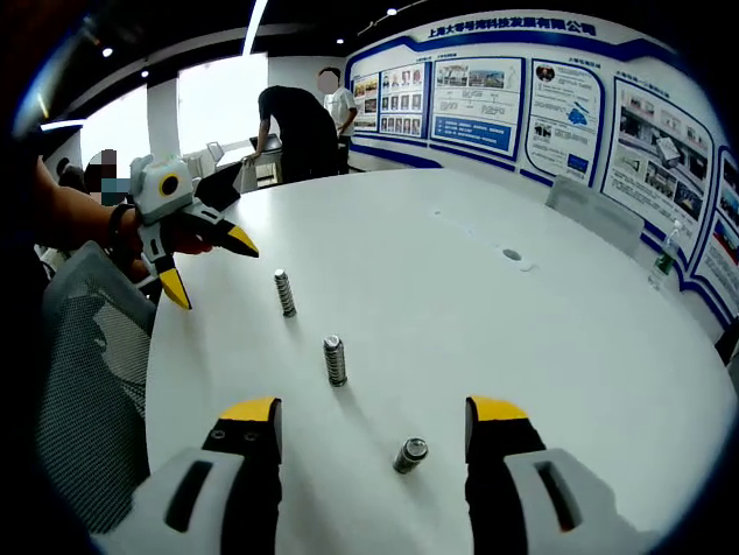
- the surface at 416,345 or the end spring at 409,454 farther away: the surface at 416,345
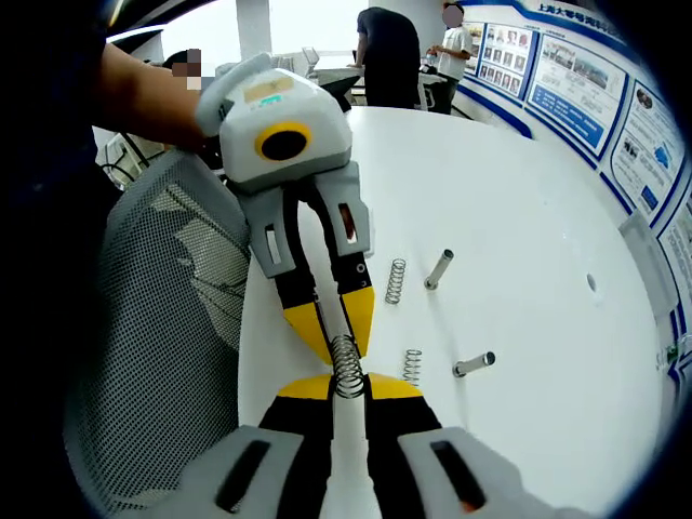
- the loose spring at 396,280 or the surface at 324,103 farther away: the loose spring at 396,280
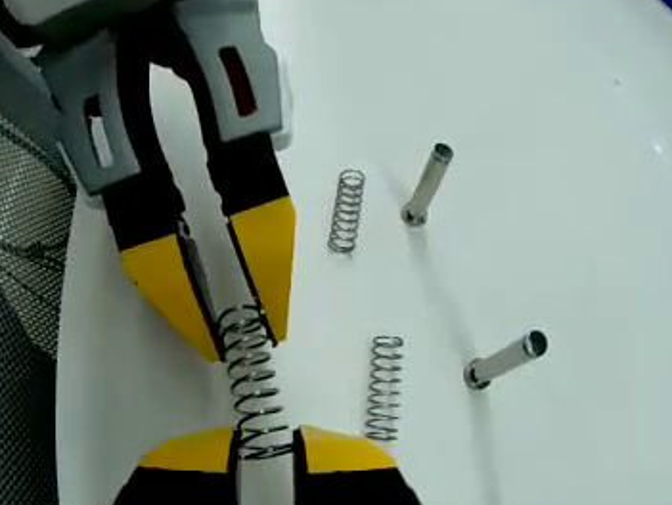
- the surface at 454,377 or the surface at 326,157 farther away: the surface at 326,157
